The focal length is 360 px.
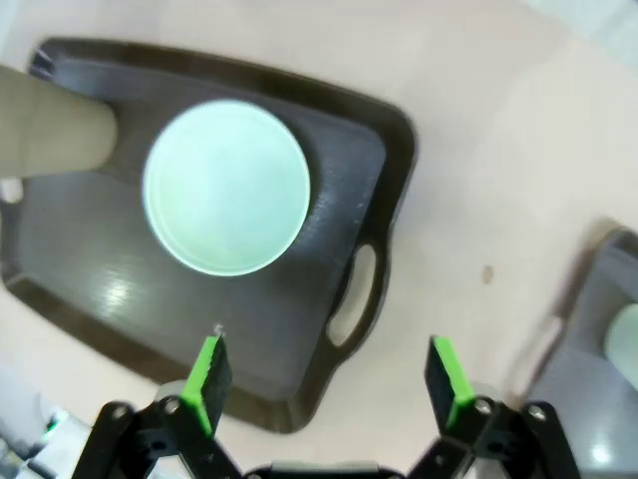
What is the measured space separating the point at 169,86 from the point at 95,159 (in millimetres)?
90

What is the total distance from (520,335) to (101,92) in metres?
0.442

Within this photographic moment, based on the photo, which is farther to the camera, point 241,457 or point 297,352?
point 241,457

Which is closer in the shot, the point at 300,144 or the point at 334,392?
the point at 300,144

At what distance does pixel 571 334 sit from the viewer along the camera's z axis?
27.3 centimetres

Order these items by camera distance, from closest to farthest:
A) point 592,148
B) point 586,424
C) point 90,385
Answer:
point 592,148 → point 586,424 → point 90,385

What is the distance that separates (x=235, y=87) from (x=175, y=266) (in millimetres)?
157

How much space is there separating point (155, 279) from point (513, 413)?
0.294 metres

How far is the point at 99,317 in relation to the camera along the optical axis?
0.314m

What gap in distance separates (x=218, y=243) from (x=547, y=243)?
0.262m

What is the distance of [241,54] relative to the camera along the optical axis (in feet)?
0.845

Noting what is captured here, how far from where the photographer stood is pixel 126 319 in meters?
0.310

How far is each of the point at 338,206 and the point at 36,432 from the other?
815 millimetres

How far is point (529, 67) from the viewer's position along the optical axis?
0.785 ft

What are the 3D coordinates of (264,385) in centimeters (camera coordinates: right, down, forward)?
(-5.4, 12.6, 30.9)

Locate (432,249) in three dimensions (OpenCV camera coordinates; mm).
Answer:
(85, 2, 276)

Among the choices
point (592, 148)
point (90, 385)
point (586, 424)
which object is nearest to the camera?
point (592, 148)

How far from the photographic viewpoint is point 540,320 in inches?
10.95

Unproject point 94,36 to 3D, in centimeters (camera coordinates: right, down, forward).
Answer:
(-22.5, -20.6, 26.0)

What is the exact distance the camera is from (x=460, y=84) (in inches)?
9.80

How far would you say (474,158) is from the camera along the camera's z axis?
25.9 centimetres

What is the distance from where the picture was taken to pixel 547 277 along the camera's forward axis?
0.271 m
